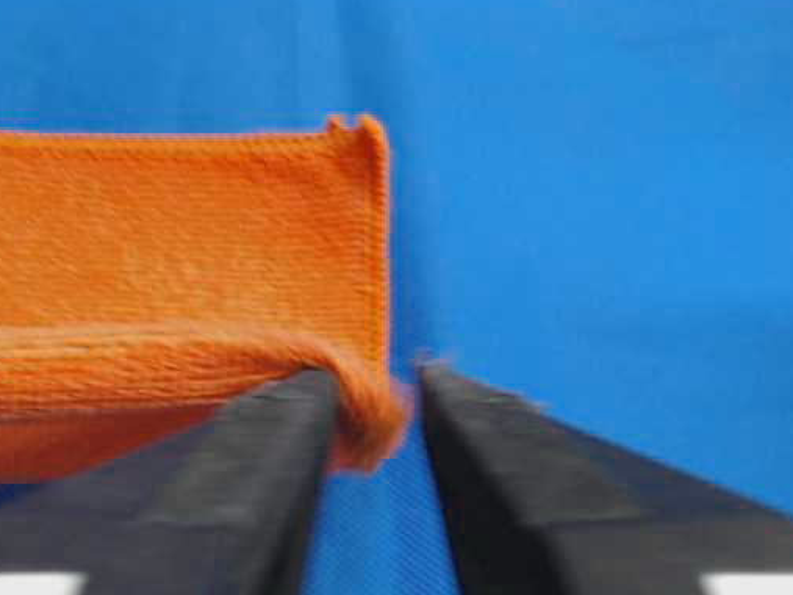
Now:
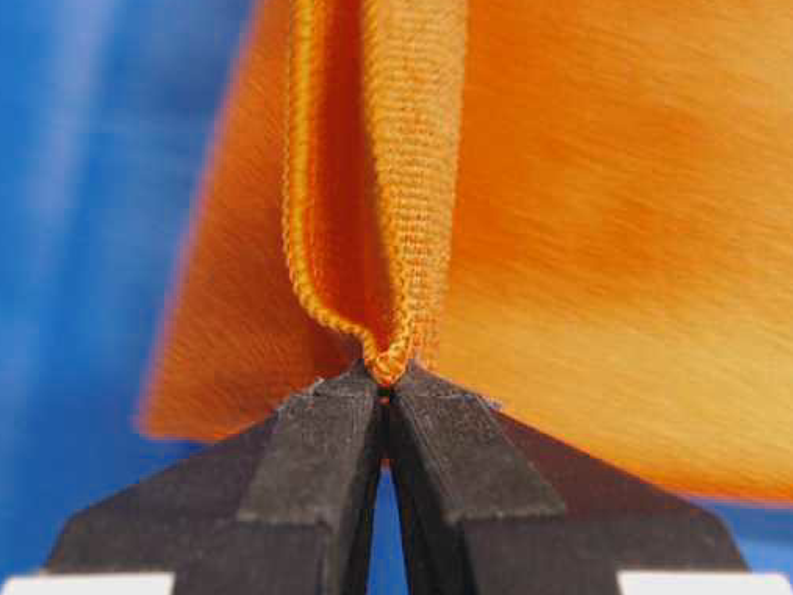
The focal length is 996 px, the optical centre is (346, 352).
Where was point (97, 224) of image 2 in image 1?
out of view
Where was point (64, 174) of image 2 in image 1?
out of view
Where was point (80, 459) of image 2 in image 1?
out of view
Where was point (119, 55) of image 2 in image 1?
out of view
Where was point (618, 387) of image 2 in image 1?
out of view
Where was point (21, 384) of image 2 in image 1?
out of view
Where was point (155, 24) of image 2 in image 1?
out of view
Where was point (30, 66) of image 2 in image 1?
out of view
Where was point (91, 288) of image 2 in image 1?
out of view
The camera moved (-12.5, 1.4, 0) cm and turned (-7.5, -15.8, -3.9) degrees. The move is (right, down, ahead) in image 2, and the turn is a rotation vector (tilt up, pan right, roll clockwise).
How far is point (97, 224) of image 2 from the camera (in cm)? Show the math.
Same point in image 1: out of view, so can't triangulate
Depth ≈ 25.2 cm
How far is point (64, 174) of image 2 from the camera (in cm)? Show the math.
Same point in image 1: out of view, so can't triangulate
Depth ≈ 25.7 cm
